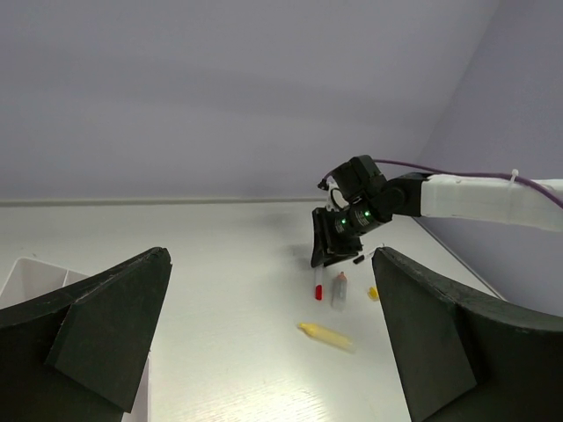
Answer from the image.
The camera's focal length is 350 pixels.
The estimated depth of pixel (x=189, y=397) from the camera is 17.0 inches.
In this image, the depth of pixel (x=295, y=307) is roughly 23.9 inches.
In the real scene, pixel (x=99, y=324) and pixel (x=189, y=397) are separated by 15.7 inches, point to point.
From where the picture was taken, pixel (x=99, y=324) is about 3.8 inches away.
